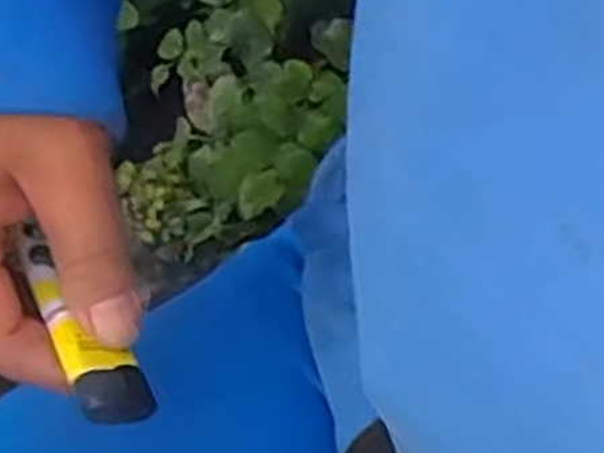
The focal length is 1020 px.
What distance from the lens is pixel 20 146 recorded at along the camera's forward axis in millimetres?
267

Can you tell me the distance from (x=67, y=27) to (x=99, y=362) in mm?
98

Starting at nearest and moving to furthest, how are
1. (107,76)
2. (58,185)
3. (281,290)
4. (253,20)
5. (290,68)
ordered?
(58,185), (107,76), (281,290), (290,68), (253,20)

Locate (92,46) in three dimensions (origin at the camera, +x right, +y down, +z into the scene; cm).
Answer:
(-6.2, -5.4, 30.1)

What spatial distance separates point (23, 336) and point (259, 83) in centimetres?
40.7

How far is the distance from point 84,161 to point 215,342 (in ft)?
0.497

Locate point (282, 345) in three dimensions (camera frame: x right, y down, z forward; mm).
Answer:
(-8, 47, 407)

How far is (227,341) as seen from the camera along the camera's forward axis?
412 mm

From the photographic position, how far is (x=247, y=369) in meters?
0.400

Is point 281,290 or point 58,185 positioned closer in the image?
point 58,185

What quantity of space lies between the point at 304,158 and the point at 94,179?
283 mm

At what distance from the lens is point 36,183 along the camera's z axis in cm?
27.3

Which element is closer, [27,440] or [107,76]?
[107,76]

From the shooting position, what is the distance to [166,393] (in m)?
0.392

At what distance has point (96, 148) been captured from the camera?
28.0cm

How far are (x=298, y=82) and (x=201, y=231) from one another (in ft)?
0.430

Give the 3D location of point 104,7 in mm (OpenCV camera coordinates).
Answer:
(-57, -64, 295)

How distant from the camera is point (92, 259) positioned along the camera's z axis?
11.35 inches

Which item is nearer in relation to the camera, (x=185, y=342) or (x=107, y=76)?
(x=107, y=76)

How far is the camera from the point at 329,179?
477 mm

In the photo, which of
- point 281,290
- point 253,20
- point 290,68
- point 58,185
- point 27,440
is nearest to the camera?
point 58,185

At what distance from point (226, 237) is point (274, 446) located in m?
0.280

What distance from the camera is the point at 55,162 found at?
0.272 meters
